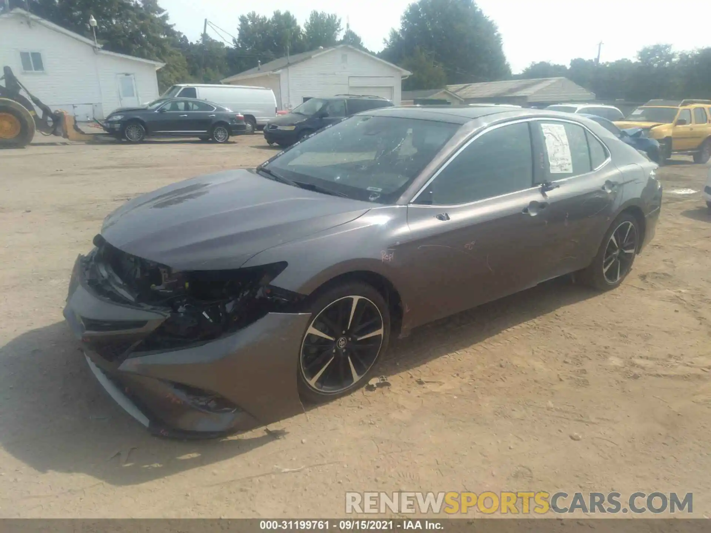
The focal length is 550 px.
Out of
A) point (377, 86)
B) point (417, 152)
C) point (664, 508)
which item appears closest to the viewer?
point (664, 508)

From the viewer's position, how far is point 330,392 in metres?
3.22

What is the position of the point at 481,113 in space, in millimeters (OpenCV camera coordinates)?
(954, -1156, 4176)

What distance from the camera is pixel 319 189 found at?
3.71m

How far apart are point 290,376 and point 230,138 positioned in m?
21.5

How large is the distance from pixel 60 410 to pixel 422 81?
2405 inches

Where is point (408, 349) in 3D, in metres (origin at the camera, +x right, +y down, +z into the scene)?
(0.39, 0.60, 4.02)

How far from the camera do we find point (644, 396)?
11.6 feet

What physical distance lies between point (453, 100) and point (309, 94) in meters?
15.8

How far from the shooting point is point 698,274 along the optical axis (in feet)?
18.9

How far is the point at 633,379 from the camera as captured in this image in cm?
373

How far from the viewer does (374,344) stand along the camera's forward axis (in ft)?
11.1

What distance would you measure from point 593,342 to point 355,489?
246 cm

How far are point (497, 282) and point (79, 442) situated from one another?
2809mm

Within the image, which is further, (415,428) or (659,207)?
(659,207)

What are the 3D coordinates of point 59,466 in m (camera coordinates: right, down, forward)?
(-1.44, 0.98, 2.70)

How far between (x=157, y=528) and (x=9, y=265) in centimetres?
404

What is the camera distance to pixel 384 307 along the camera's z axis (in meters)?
3.35

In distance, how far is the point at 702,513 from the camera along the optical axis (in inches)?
102

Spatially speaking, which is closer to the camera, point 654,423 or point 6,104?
point 654,423

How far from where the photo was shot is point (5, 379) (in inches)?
133

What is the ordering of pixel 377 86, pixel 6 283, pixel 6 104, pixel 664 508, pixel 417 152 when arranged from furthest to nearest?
pixel 377 86 → pixel 6 104 → pixel 6 283 → pixel 417 152 → pixel 664 508

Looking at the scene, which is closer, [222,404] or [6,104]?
[222,404]
